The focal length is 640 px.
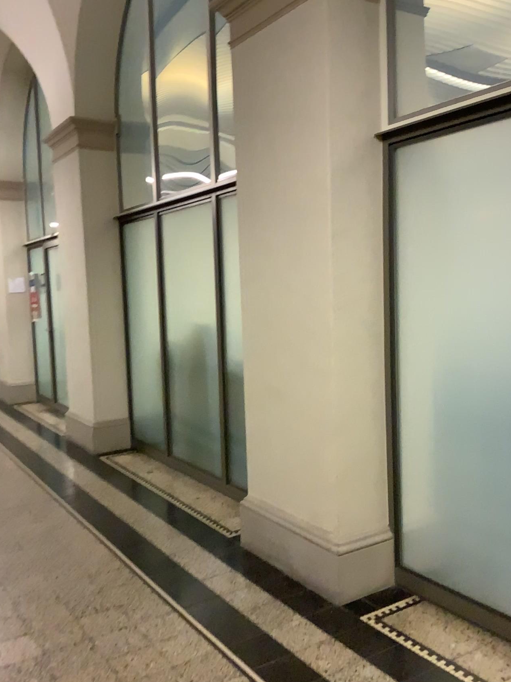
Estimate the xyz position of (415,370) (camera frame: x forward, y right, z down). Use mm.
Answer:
(3009, 746, 138)

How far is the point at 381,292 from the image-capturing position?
311 centimetres

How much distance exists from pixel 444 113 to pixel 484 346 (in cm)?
99

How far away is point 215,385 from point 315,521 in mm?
1676

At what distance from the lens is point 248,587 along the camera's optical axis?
3.20m

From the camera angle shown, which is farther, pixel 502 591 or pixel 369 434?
pixel 369 434

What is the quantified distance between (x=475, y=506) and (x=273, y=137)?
2.00 metres

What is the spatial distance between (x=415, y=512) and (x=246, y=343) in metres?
1.26

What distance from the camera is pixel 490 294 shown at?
2.63 meters

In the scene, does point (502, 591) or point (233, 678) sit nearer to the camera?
point (233, 678)

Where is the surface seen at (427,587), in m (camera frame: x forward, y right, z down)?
(3.02, 0.80, 1.16)

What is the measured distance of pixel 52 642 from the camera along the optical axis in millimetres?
2725

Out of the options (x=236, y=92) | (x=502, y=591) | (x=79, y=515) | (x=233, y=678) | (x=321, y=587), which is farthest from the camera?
(x=79, y=515)

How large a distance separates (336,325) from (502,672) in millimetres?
1543

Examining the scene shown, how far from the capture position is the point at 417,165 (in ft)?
9.63

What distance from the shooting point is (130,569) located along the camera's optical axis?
11.3 feet

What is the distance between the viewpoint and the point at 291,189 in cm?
313

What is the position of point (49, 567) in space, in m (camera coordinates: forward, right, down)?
(3.49, -1.12, 1.23)

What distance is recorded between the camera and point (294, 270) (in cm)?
315

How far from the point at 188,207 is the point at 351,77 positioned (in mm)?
2155

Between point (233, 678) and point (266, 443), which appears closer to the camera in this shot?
point (233, 678)

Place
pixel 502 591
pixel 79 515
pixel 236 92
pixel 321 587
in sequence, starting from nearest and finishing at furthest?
pixel 502 591 → pixel 321 587 → pixel 236 92 → pixel 79 515

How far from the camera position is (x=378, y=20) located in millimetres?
2952
